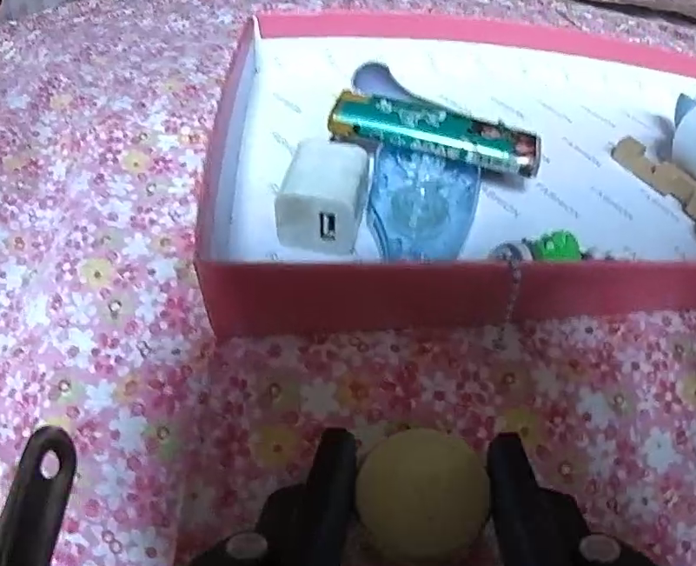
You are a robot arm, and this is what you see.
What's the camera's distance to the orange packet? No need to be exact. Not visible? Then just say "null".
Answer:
null
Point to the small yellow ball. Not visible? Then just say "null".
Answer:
x=425, y=501
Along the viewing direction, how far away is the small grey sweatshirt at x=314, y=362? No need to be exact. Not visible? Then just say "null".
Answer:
null
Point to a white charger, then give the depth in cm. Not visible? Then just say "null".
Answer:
x=321, y=202, 16 cm
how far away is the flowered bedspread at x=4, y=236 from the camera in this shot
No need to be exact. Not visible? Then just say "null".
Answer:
19 cm.
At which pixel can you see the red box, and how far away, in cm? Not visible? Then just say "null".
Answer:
x=524, y=297, 15 cm
